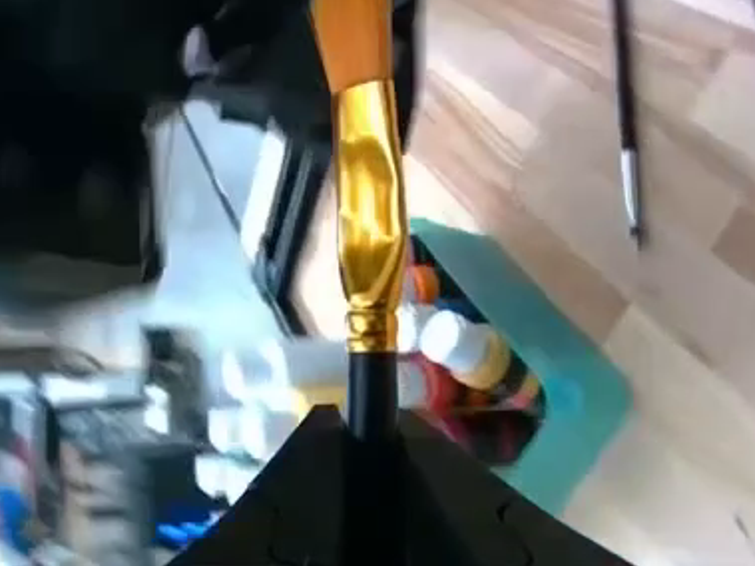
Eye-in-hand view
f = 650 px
Cropping steadily from the left border, which object starts losing pixels first: the white cap at (455, 339) or the thin dark paintbrush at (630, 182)? Answer: the white cap
With y pointing up, when moving the mouse from the white cap at (455, 339) to the thin dark paintbrush, is the vertical offset negative or positive? Answer: positive
Starting at the thin dark paintbrush in the picture, which direction, right or left, leads horizontally to the white cap at (455, 339)? Answer: left
